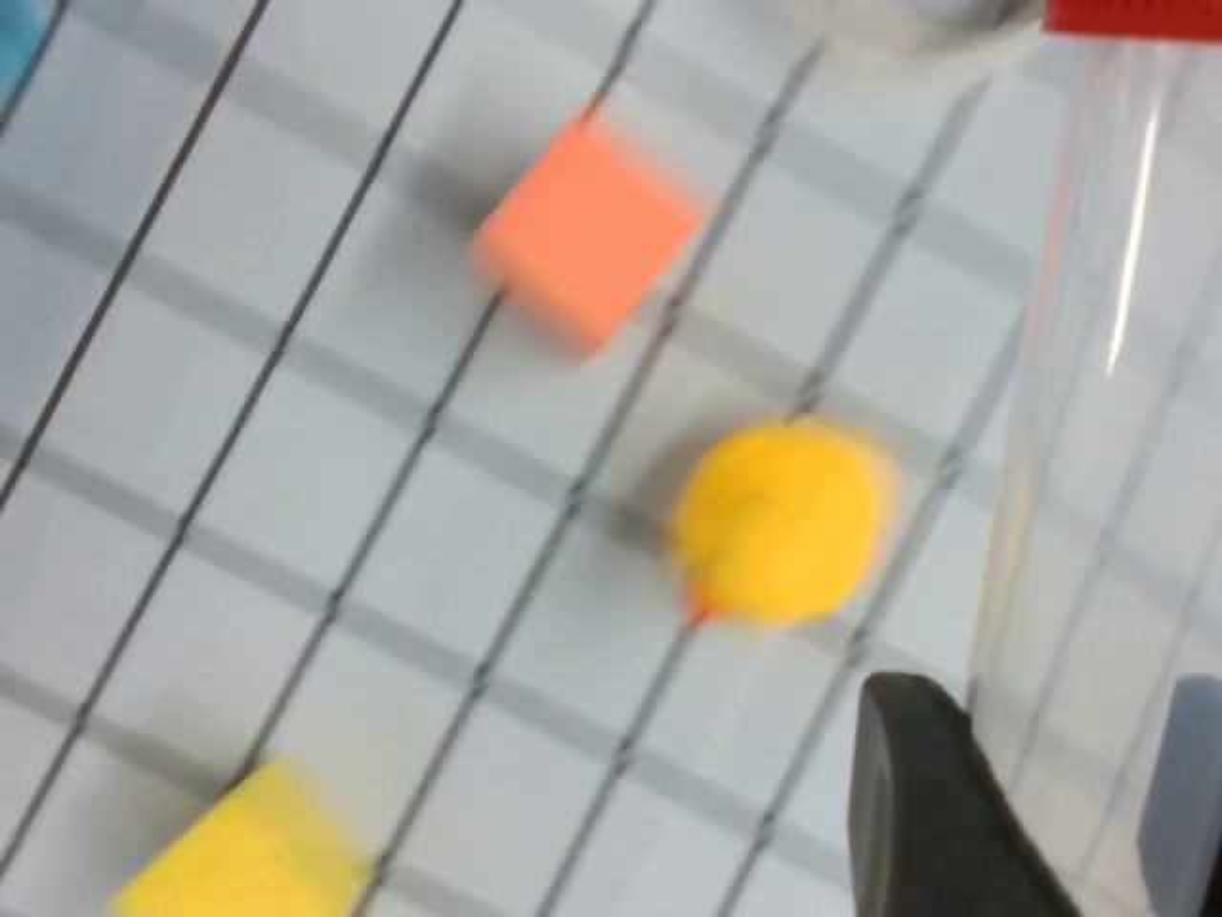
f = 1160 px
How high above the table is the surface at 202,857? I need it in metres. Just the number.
0.036
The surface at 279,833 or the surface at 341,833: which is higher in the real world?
surface at 279,833
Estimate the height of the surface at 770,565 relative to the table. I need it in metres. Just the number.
0.037
